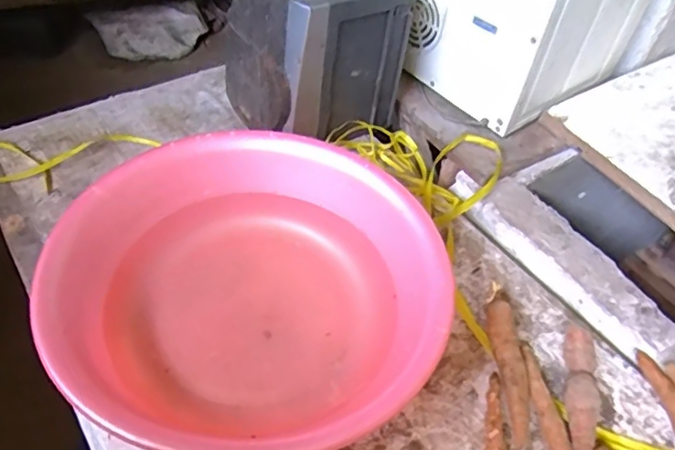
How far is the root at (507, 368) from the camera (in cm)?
64.0
